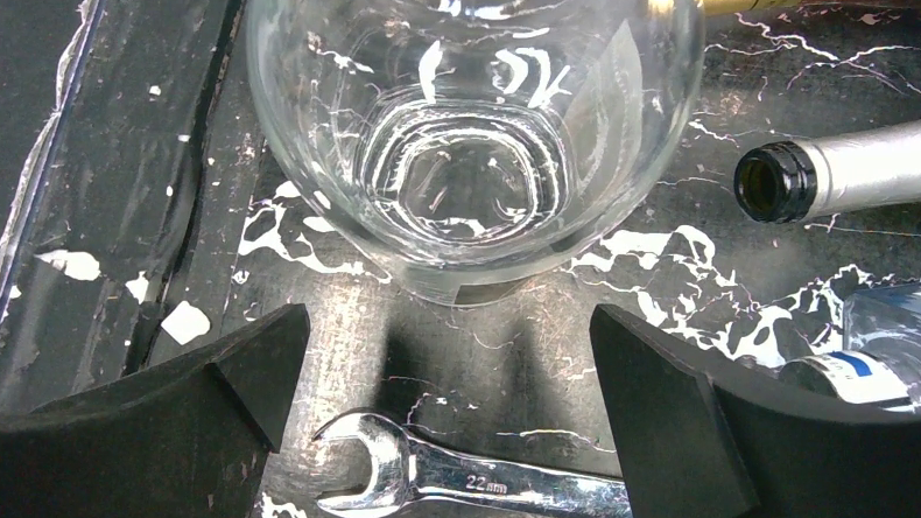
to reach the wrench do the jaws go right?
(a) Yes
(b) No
(b) No
